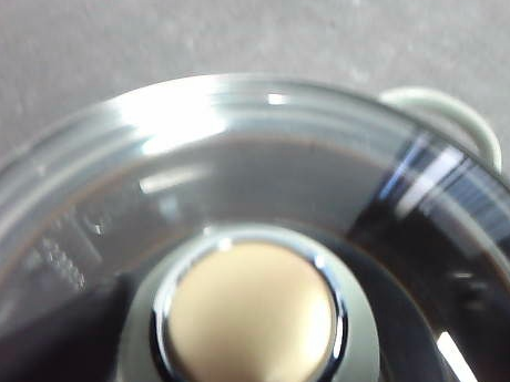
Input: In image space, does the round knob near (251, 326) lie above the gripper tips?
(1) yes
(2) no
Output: 2
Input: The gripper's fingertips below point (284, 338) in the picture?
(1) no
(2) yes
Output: 1
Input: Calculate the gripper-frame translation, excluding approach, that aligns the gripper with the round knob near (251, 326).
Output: 9 mm to the left, then 1 mm down
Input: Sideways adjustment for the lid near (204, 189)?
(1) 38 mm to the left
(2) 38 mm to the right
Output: 1
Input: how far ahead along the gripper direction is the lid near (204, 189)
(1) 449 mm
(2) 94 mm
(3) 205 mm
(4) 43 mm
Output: 2
